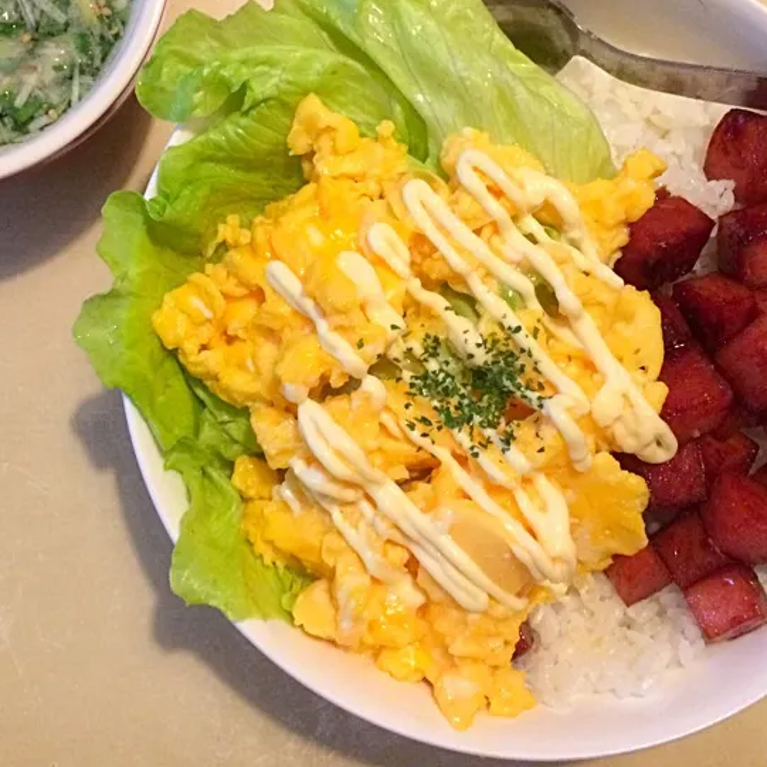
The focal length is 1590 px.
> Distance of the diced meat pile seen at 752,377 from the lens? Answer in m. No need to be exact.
0.37 m
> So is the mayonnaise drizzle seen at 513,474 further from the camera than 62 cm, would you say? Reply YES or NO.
NO
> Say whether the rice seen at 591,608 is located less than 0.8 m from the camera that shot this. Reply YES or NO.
YES
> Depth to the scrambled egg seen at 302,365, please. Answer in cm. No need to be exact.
35 cm
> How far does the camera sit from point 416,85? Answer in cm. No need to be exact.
38 cm
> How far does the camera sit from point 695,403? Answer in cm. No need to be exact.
37 cm
